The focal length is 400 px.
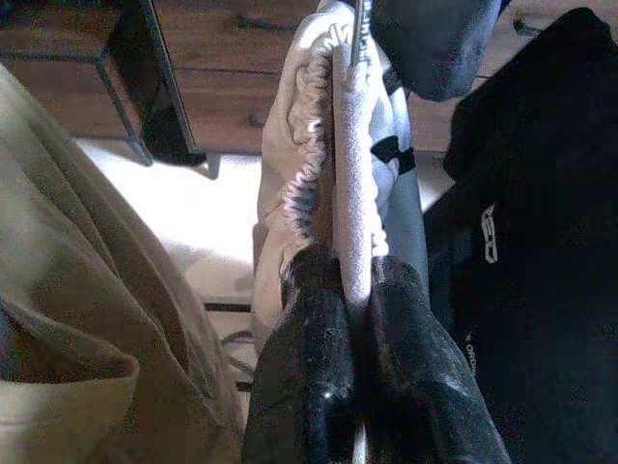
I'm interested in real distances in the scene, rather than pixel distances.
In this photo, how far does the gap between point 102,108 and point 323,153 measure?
907mm

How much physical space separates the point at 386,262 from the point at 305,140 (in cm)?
4.8

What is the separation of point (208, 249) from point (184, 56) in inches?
16.73

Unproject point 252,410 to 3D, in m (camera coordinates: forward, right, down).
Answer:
(0.061, -0.009, 0.027)

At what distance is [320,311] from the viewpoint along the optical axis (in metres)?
0.067

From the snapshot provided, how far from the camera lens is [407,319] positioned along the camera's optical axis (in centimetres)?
6.7

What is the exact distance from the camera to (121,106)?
0.844 metres

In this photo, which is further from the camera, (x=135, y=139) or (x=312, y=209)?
(x=135, y=139)

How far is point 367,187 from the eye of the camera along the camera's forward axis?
0.262 feet

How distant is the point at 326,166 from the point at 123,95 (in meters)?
0.880

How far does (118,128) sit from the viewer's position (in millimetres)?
888

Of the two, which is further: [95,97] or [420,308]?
[95,97]

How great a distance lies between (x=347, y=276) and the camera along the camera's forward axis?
75mm

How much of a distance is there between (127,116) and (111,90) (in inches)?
2.78

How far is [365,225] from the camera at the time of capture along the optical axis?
7.8cm

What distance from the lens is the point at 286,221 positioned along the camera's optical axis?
4.30 inches

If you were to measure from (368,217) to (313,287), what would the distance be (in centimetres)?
1.8

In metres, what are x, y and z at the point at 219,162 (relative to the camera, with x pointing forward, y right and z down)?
(1.032, -0.246, -0.181)

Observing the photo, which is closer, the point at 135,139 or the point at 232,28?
the point at 232,28

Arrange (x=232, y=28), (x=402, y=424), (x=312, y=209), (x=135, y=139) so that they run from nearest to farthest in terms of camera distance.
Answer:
(x=402, y=424) → (x=312, y=209) → (x=232, y=28) → (x=135, y=139)

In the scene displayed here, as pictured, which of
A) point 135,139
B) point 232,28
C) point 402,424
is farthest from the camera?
point 135,139

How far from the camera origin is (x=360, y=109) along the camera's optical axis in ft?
0.281

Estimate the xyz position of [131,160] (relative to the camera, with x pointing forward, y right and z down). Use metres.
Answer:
(1.046, -0.483, -0.190)
